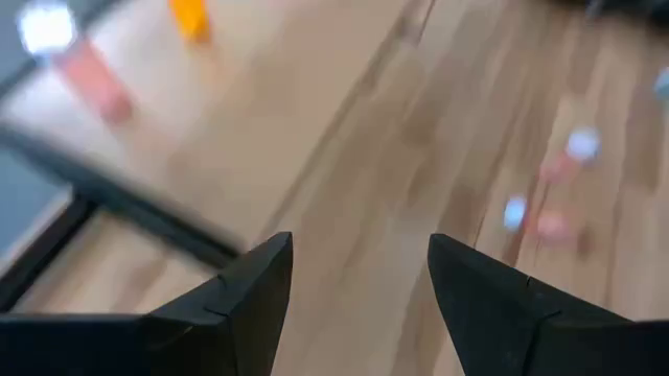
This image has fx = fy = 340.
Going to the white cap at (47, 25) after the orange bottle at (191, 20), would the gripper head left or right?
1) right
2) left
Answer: 2)
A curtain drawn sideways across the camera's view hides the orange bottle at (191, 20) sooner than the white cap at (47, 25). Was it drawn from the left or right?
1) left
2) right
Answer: 2)
